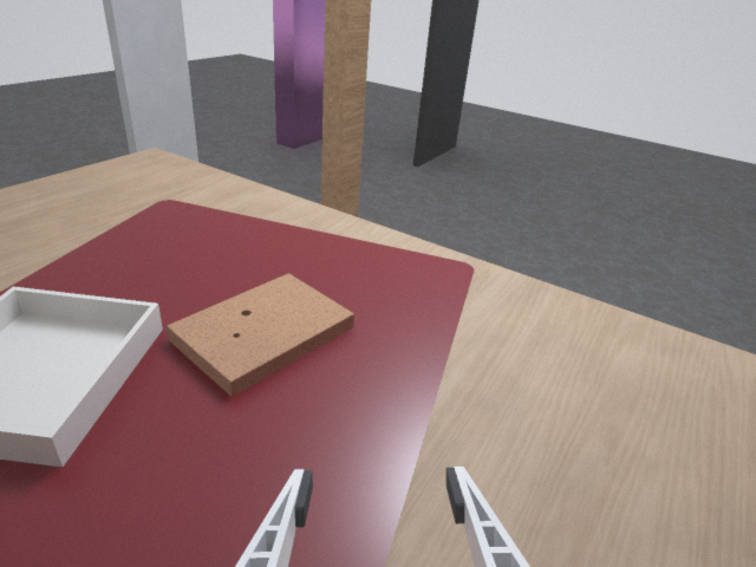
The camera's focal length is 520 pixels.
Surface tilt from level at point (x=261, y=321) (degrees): 0 deg
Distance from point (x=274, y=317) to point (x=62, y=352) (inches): 6 in
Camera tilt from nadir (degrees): 58 deg
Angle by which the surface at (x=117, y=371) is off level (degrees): 90 deg
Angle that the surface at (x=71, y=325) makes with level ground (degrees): 1 deg
